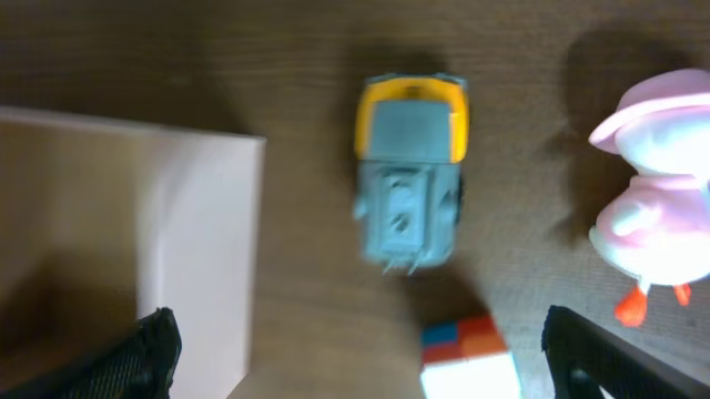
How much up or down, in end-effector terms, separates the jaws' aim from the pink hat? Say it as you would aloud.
five centimetres up
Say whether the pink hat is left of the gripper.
no
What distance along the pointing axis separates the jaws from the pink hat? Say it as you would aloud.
ten centimetres
